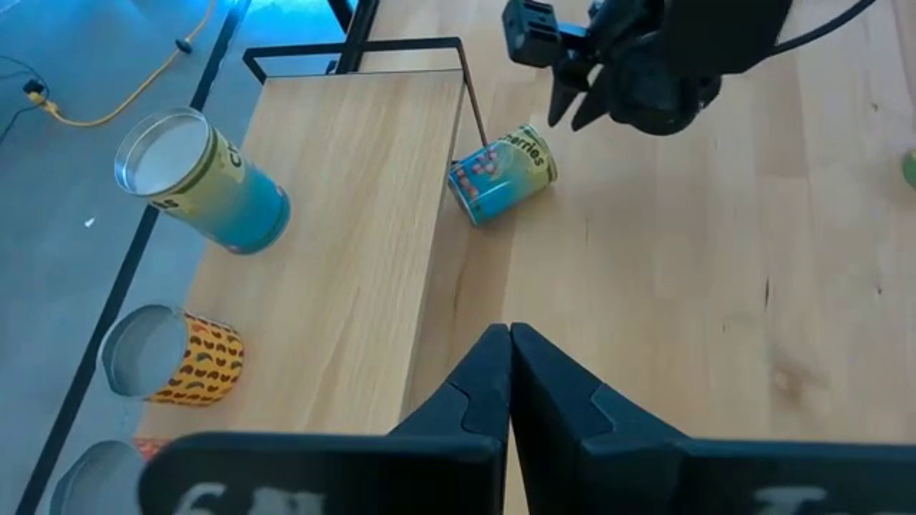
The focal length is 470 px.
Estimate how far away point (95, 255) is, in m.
1.773
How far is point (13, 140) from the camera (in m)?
2.147
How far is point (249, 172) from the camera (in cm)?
33.3
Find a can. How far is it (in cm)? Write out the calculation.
Pixel: (182, 169)
Edge pixels: (183, 219), (227, 142)
Apparent size = √((227 − 183)² + (219 − 142)²) = 89 px
Physical size ≈ 5.9 cm
Depth = focal length × physical size / apparent size = 470 × 5.9 / 89 = 31.2 cm
